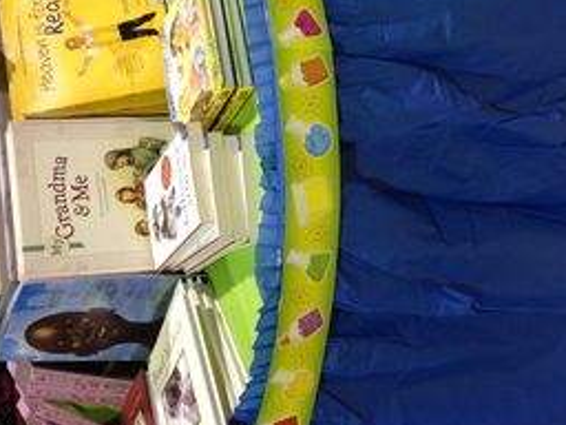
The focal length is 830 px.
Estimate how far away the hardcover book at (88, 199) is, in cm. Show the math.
Endpoints: (4, 136), (170, 136)
True size ~ 28.0 cm
Size in pixels = 170 - 4 = 166 px
Depth = focal length * true size / size in pixels = 830 * 28.0 / 166 = 140.0 cm
